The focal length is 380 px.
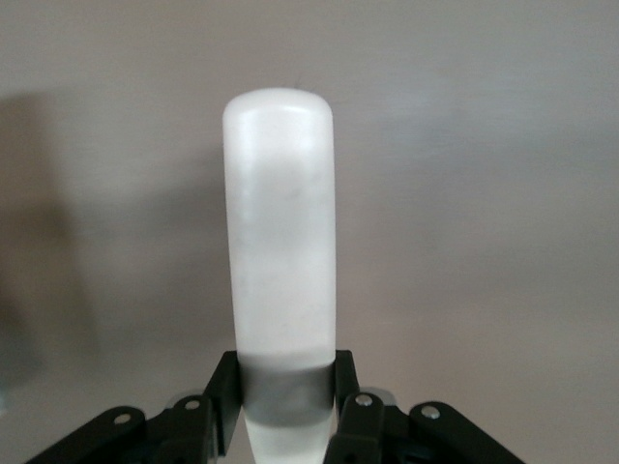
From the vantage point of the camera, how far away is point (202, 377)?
0.311 metres

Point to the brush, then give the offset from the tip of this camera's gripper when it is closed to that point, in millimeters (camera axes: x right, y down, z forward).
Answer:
[280, 242], offset (-1, -57, -27)

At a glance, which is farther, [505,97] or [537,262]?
[537,262]

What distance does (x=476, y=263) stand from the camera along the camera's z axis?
0.295m

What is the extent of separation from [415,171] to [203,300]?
7.60 inches

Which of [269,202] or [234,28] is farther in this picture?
[234,28]

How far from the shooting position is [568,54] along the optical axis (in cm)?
26.7

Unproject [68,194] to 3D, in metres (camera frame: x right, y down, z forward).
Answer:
(-0.184, -0.029, 0.281)

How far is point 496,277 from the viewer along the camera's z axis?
0.974 ft

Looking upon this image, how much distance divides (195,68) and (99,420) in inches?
9.24

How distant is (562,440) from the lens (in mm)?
326

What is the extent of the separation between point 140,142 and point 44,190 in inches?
3.28

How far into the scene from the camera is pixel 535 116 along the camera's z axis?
0.901 ft

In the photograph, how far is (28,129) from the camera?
0.889 feet

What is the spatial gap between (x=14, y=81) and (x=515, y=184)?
1.228 ft

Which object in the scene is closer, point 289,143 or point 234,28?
point 289,143

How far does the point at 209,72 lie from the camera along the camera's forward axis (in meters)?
0.266

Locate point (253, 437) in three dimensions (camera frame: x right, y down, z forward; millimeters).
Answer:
(-24, 83, 151)
